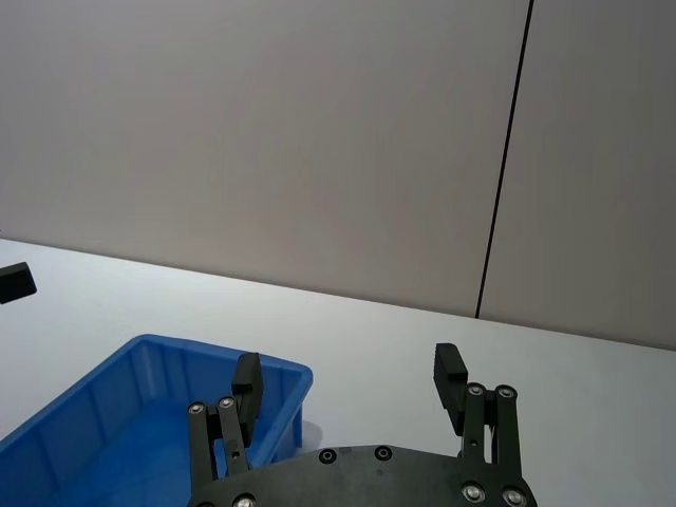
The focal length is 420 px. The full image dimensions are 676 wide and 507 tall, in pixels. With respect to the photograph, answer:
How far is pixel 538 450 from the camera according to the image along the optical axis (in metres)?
0.366

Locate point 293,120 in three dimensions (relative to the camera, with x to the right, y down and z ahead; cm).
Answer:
(-5.7, -17.3, 54.0)

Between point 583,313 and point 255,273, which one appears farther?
point 255,273

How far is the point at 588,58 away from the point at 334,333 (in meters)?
0.410

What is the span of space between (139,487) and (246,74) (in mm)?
469

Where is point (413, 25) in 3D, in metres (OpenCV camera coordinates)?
(0.086, -0.254, 0.460)

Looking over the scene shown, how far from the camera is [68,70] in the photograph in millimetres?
599

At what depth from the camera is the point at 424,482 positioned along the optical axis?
0.308 feet

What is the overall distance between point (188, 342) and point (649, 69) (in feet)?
1.694

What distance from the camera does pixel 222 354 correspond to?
0.368 metres

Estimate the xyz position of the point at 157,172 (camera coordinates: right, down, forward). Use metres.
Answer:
(-0.270, -0.123, 0.626)

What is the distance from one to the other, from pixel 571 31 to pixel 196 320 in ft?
1.771

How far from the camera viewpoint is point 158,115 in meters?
0.589

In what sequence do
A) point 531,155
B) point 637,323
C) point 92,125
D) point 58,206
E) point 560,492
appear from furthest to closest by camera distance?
1. point 58,206
2. point 92,125
3. point 637,323
4. point 531,155
5. point 560,492

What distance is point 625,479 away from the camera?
0.339 meters

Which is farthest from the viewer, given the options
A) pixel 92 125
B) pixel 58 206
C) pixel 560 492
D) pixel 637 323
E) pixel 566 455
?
pixel 58 206

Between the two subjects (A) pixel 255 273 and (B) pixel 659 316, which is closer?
(B) pixel 659 316

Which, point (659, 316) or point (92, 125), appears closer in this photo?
point (659, 316)

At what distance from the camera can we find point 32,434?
29.0 centimetres

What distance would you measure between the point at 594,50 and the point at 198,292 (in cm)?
56.6

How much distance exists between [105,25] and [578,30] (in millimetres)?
578

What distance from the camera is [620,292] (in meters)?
0.496

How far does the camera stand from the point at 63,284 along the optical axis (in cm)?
62.1
